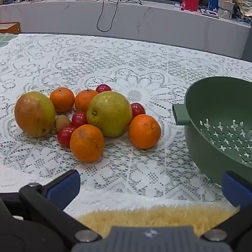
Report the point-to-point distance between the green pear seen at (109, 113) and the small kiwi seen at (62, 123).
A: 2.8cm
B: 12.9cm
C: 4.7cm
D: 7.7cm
D
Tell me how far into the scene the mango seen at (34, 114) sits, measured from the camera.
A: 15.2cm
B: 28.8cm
B
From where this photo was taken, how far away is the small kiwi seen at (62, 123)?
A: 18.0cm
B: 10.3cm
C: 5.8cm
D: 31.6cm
D
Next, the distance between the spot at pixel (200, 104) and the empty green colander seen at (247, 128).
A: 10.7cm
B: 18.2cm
A
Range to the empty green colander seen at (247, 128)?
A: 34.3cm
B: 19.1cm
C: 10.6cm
A
